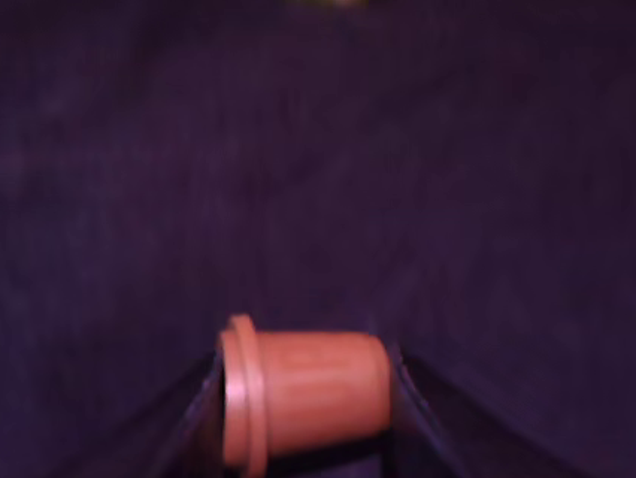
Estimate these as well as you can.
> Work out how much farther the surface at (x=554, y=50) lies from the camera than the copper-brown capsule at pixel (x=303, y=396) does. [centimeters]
The surface at (x=554, y=50) sits deeper in the scene than the copper-brown capsule at pixel (x=303, y=396), by 13.3 centimetres.
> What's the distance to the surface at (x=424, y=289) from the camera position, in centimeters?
The distance from the camera to the surface at (x=424, y=289) is 18.3 centimetres.
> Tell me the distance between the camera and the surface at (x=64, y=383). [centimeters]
The surface at (x=64, y=383) sits 16.1 centimetres from the camera.
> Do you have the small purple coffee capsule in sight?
no
